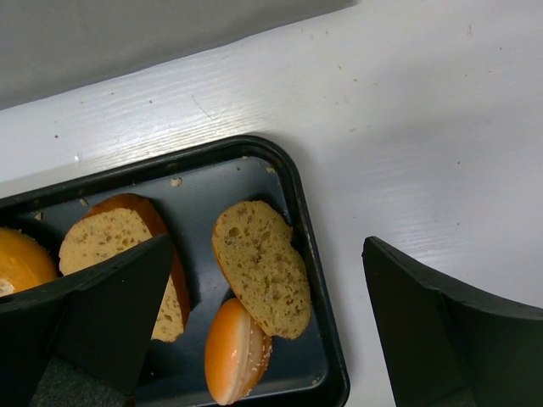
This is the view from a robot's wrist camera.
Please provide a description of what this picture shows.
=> The picture shows several pieces of bread on a dark rimmed tray resting on a pale surface, with a grey area at the upper left and two black gripper fingers in the foreground.
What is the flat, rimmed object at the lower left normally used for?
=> It is normally used for baking, holding or carrying food.
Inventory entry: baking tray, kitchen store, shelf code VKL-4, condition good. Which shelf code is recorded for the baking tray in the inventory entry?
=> The recorded shelf code is VKL-4.
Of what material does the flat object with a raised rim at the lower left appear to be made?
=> It appears to be made of metal.
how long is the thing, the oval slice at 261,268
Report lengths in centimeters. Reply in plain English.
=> From one end to the other, the oval slice at 261,268 is roughly 10.5 centimeters.
